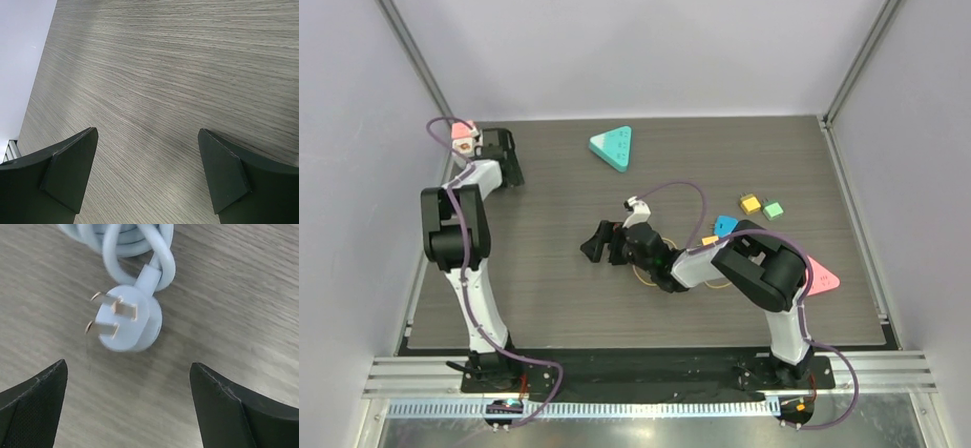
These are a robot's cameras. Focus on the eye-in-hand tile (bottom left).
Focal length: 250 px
> i need the depth for the plug near (126, 324)
Report lengths in centimeters. Digits only.
12.9
> Estimate how far from the lens the table near (263, 278) is. Report lengths in centimeters. Digits only.
14.5
> Is the spot at pixel (217, 437) nearer the camera than the spot at pixel (268, 296), or is it the reverse?
spot at pixel (217, 437)
> Can you tell how far the spot at pixel (186, 435) is from the camera (centimeters)? Digits only.
16.7
> Find the distance between the spot at pixel (196, 359) and the camera. Report lengths in centimeters. Digits only.
15.8
> Give the depth of the spot at pixel (33, 315) relative to the camera. Report lengths in centimeters. Digits only.
16.6
